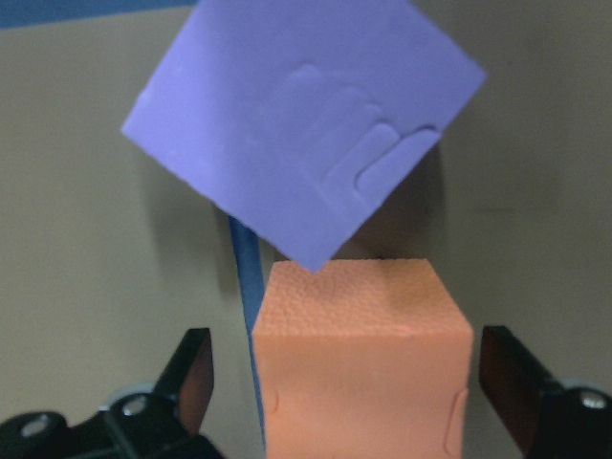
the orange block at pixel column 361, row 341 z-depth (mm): 119
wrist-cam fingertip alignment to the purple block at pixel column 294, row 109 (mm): left: 15, up: 76
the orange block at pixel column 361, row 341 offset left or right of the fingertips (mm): right: 2
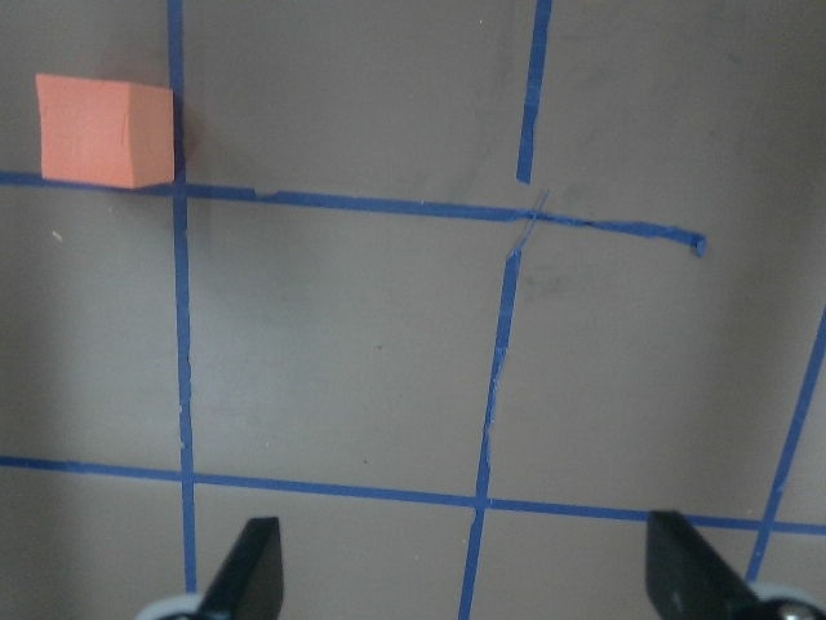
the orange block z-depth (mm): 362
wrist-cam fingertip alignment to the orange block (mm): left: 202, up: 147
